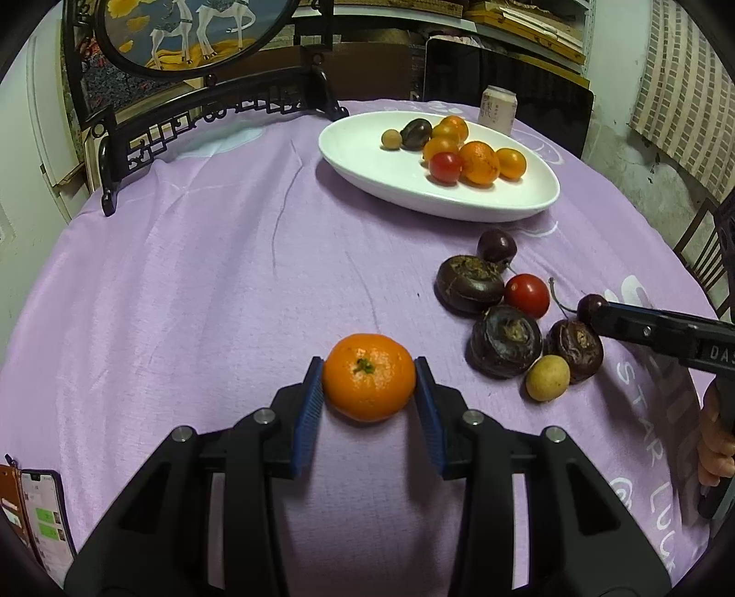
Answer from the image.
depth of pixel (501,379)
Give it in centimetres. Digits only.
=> 13.4
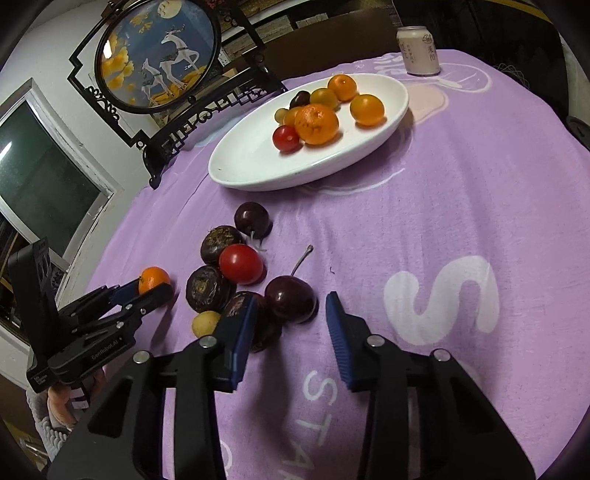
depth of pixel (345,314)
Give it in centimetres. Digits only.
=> 9.9
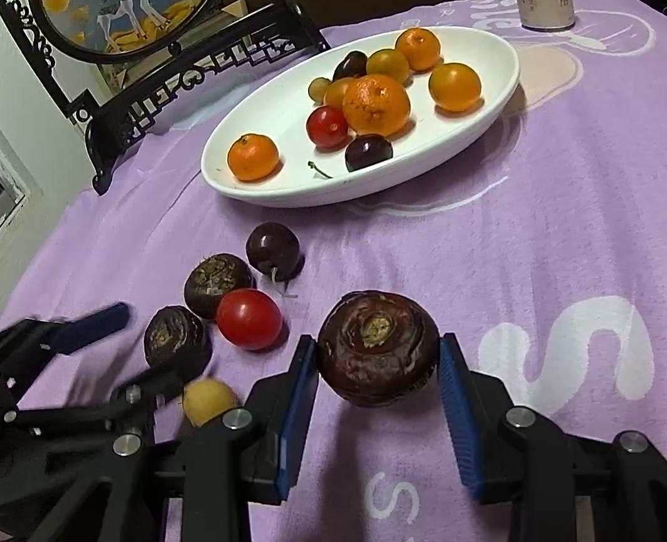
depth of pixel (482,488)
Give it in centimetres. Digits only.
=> 6.1
